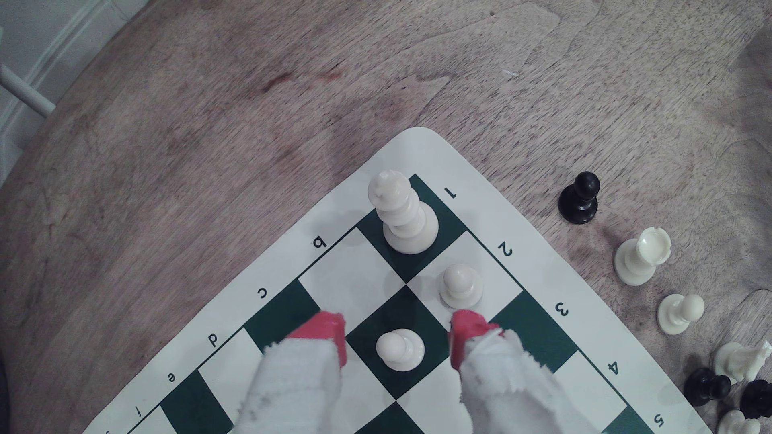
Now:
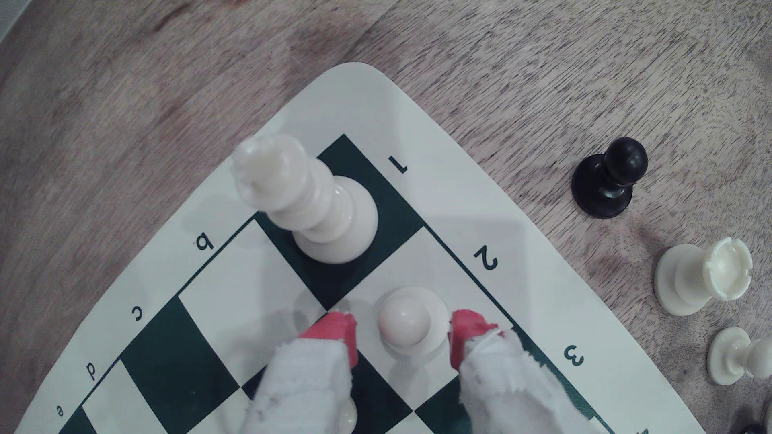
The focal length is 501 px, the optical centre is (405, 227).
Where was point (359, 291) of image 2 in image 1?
[427, 270]
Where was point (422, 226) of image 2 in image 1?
[466, 230]
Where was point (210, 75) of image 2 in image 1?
[315, 130]
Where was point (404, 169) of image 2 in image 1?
[454, 195]
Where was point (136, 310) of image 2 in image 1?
[262, 290]
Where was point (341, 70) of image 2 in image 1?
[411, 132]
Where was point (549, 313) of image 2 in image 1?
[545, 282]
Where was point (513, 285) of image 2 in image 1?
[522, 266]
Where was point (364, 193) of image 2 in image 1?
[430, 210]
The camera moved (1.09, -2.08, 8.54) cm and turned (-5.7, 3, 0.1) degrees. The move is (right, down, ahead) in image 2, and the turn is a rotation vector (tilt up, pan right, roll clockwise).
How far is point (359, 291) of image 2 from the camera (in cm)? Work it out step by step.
Match in image 1: (427, 270)
Lens distortion: small
Without the rotation = (427, 270) rotated by (5.7, -3, -0.1) degrees = (401, 220)
Disparity in y = 220 - 291 = -71 px
Pixels from centre = 220 - 227 = -7 px
Depth = (focal length · move down - pixels from centre · move ahead) / disparity = (501 · (-2.08) - (-7) · 8.54) / (-71) = (-1042.08 - (-59.78)) / (-71) = -982.3 / (-71) = 13.8 cm
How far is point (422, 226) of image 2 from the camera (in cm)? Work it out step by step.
Match in image 1: (466, 230)
Lens distortion: small
Without the rotation = (466, 230) rotated by (5.7, -3, -0.1) degrees = (440, 180)
Disparity in y = 180 - 226 = -46 px
Pixels from centre = 180 - 227 = -47 px
Depth = (focal length · move down - pixels from centre · move ahead) / disparity = (501 · (-2.08) - (-47) · 8.54) / (-46) = (-1042.08 - (-401.38)) / (-46) = -640.7 / (-46) = 13.9 cm
